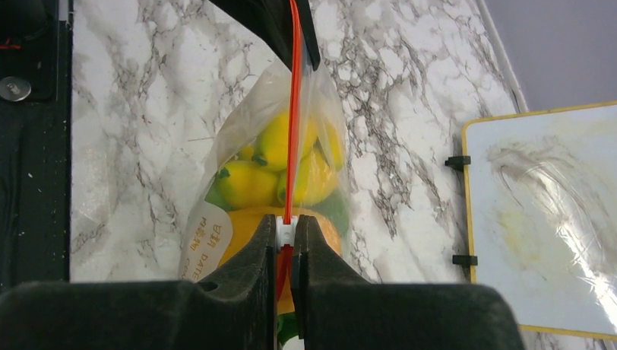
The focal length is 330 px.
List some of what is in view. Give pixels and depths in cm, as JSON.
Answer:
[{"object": "orange pepper", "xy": [241, 227], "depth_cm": 16.0}, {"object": "white slider", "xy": [284, 233], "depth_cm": 13.1}]

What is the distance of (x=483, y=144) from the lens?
1.626 ft

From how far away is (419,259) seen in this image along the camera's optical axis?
452mm

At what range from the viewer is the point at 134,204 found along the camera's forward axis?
36.0cm

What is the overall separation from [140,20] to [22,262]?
316mm

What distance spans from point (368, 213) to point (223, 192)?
306mm

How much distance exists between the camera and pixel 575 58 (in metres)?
0.557

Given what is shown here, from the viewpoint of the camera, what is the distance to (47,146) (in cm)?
35.1

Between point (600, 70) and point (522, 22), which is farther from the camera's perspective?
point (522, 22)

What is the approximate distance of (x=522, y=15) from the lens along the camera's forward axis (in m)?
0.638

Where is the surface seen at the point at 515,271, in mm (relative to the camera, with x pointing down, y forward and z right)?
(124, 420, 267)

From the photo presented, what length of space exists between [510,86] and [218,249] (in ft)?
2.209

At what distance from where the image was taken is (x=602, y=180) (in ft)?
1.363

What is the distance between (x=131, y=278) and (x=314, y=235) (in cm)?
30.4

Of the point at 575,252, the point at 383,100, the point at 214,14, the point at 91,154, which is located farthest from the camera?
the point at 383,100

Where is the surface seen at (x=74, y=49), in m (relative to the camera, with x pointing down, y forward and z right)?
(-0.151, 0.391, -0.281)

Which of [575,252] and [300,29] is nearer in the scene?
[300,29]

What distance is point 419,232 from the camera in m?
0.465
